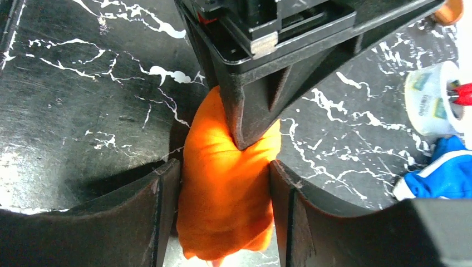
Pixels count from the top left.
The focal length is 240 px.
Q1. Along the tool's pointing axis, how far past the tip is the cloth at (441,181), in cm?
A1. 7.0

Q2. Fingertips to the orange fabric at (225,219), what's the distance, in cm?
A2. 3.3

Q3. What's the sideways correction so the jaws line up with the cloth at (441,181), in cm? Positive means right.
A3. 27.9

